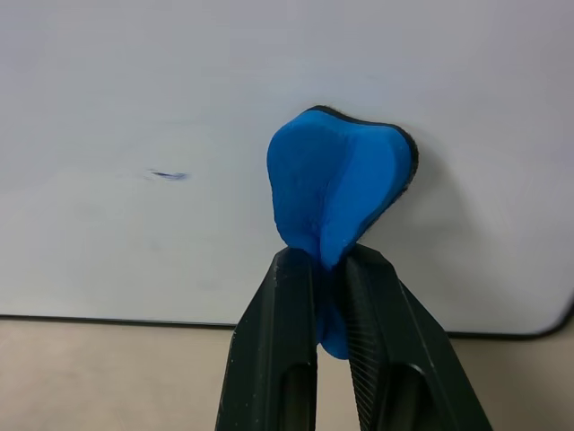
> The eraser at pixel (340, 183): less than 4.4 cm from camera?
no
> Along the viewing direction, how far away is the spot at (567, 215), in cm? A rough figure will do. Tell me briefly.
Its depth is about 9 cm.
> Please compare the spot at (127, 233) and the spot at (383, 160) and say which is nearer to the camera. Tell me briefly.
The spot at (383, 160), by the look of it.
